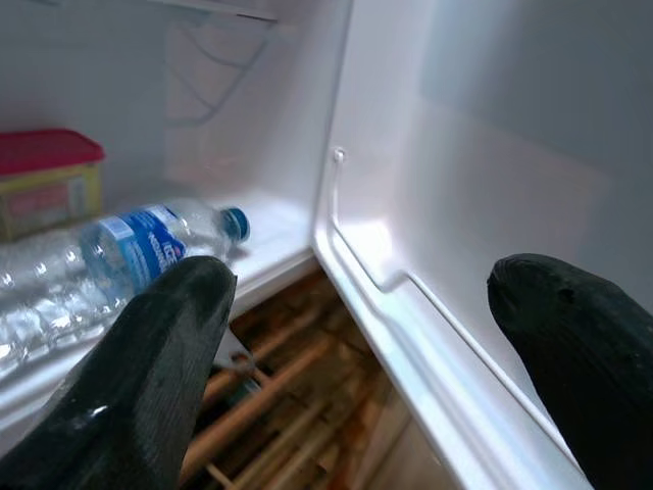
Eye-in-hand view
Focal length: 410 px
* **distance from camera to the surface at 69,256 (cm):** 26.9
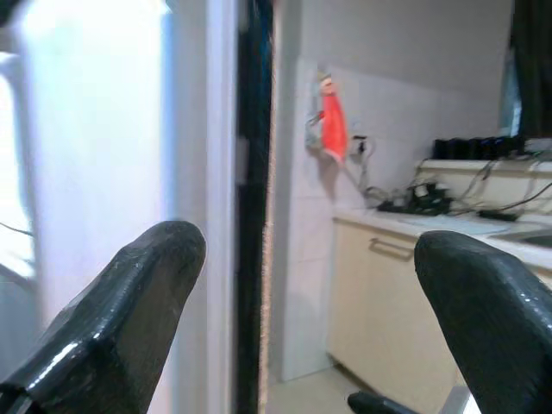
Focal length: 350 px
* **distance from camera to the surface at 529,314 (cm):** 6.1
